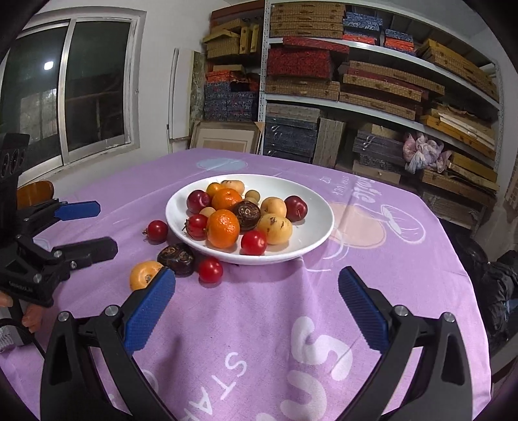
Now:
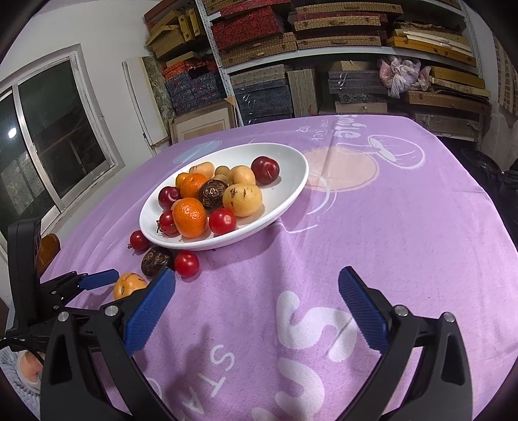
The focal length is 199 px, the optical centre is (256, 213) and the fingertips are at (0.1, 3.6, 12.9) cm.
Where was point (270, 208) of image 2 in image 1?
[294, 244]
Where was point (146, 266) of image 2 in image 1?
[166, 259]
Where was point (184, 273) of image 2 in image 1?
[206, 278]
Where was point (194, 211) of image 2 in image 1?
[232, 225]
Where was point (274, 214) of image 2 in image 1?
[303, 251]
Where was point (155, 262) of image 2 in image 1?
[178, 258]
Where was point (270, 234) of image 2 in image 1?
[291, 266]
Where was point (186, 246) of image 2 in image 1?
[216, 254]
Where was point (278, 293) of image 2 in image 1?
[295, 317]
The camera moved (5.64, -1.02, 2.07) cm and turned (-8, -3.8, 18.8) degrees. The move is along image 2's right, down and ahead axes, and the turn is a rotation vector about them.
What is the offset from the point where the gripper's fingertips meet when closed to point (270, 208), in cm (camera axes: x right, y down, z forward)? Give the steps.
Match in image 1: (294, 244)
Lens distortion: small
Without the rotation = (294, 244) rotated by (8, 3.8, -18.8) degrees = (311, 201)
Parallax in x = 311 − 270 = 41 px
Pixels from centre = 311 − 256 = 55 px
Depth = (focal length × move right − pixels from centre × move ahead) / parallax = (199 × 5.64 − 55 × 2.07) / 41 = (1122.36 − 113.85) / 41 = 1008.51 / 41 = 24.6 cm
Right of the camera = (x − centre x) × depth / focal length = (270 − 256) × 24.6 / 199 = 1.7 cm
Down from the camera = (y − centre y) × depth / focal length = (208 − 213) × 24.6 / 199 = -0.6 cm
Offset = (right, down, depth) − fingertips = (1.7, -0.6, 24.6) − (0.1, 3.6, 12.9) = (1.6, -4.2, 11.7) cm
Between the fingers? no
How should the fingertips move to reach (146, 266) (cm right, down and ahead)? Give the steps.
Match in image 1: (166, 259)
Lens distortion: too large to triangulate
Depth ≈ 19.9 cm
Right of the camera ≈ -12.8 cm
Down from the camera ≈ 6.2 cm
Offset = (right, down, depth) − fingertips = (-12.8, 6.2, 19.9) − (0.1, 3.6, 12.9) = (-12.9, 2.6, 7.0) cm
Between the fingers? no
